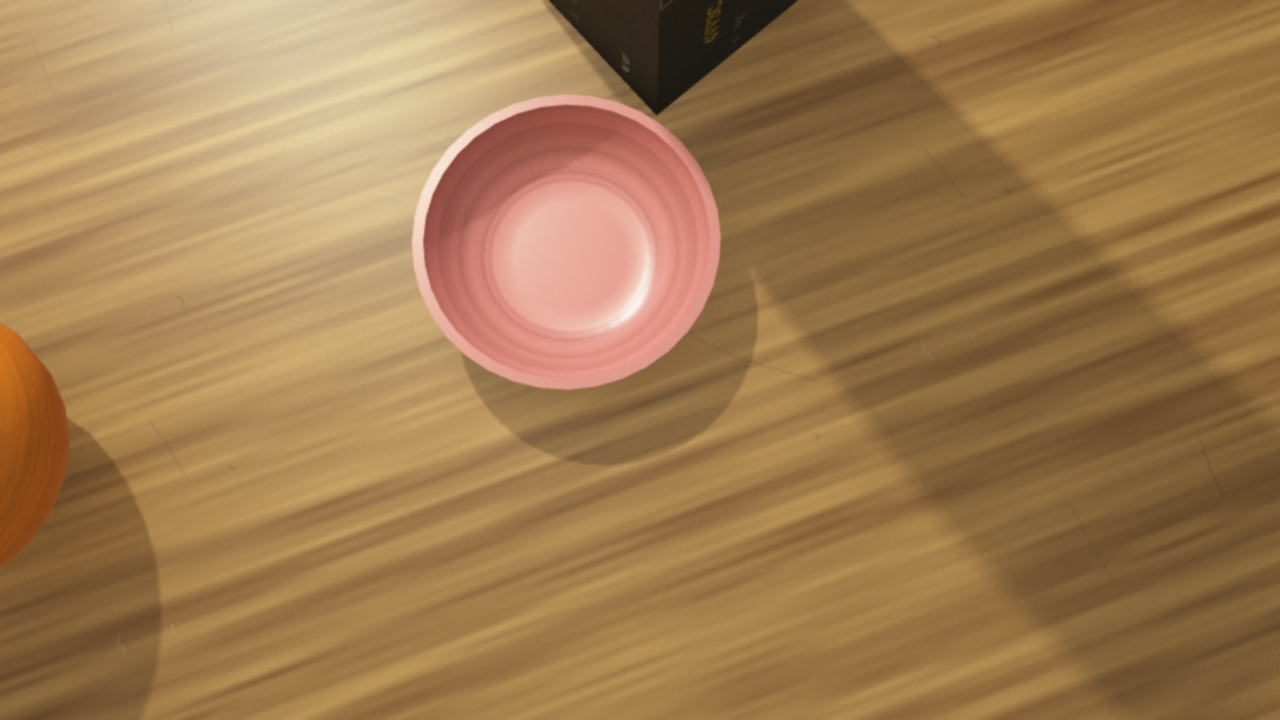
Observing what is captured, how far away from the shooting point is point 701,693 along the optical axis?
1.040ft

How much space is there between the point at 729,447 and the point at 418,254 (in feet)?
0.338

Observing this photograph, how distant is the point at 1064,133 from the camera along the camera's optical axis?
351 millimetres

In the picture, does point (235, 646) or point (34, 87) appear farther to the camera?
point (34, 87)

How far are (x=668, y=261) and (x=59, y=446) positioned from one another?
17.0cm

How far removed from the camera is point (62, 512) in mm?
328

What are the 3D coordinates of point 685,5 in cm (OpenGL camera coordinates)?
(1.2, 9.1, -30.0)

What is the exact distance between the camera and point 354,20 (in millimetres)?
360

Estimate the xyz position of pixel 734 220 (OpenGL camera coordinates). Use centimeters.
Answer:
(2.8, 4.1, -34.6)

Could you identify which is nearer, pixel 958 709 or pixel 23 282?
pixel 958 709

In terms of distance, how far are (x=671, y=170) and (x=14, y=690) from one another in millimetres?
232

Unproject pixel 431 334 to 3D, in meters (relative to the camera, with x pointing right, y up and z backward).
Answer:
(-0.061, 0.007, -0.339)

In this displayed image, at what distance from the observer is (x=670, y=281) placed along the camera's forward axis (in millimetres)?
334

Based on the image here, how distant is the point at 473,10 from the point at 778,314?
134 millimetres

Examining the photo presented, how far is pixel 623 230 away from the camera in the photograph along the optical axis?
34.1 centimetres

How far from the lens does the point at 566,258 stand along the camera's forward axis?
339 millimetres

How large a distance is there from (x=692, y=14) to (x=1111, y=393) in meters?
0.160

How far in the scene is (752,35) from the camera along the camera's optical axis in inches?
14.00

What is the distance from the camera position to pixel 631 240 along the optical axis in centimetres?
34.0

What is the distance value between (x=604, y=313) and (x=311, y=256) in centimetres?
8.9
